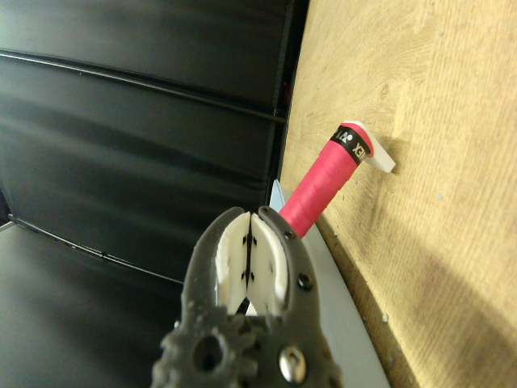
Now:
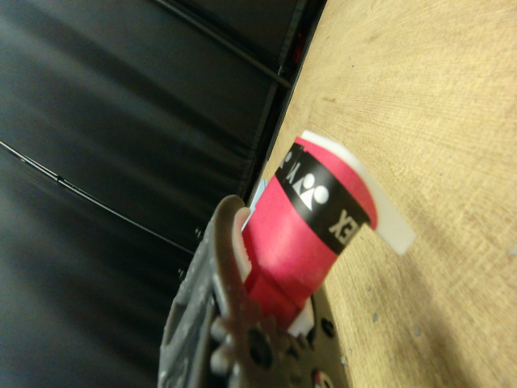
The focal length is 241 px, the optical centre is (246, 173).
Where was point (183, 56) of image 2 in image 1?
[199, 115]
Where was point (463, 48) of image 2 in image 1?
[355, 56]
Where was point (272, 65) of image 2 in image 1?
[268, 110]
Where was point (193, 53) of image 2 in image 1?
[206, 112]
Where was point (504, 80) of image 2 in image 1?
[366, 62]
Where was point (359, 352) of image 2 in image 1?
[340, 223]
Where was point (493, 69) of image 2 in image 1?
[363, 60]
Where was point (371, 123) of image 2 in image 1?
[329, 112]
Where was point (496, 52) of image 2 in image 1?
[364, 52]
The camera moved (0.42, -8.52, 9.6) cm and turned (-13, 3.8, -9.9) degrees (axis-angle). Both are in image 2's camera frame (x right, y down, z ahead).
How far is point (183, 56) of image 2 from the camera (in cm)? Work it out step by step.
In image 1: (199, 115)
Lens distortion: small
Without the rotation = (199, 115) rotated by (13, -3.8, 9.9) degrees = (194, 42)
Disparity in y = 42 - 56 = -14 px
Pixels from centre = 42 - 173 = -131 px
Depth = (focal length * move down - pixels from centre * move ahead) / disparity = (241 * (-8.52) - (-131) * 9.6) / (-14) = (-2053.32 - (-1257.6)) / (-14) = -795.72 / (-14) = 56.8 cm
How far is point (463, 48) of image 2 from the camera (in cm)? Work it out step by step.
In image 1: (355, 56)
Lens distortion: small
Without the rotation = (355, 56) rotated by (13, -3.8, 9.9) degrees = (375, 7)
Disparity in x = 375 - 463 = -88 px
Pixels from centre = 375 - 246 = 129 px
Depth = (focal length * move right - pixels from centre * move ahead) / disparity = (241 * 0.42 - 129 * 9.6) / (-88) = (101.22 - 1238.4) / (-88) = -1137.18 / (-88) = 12.9 cm
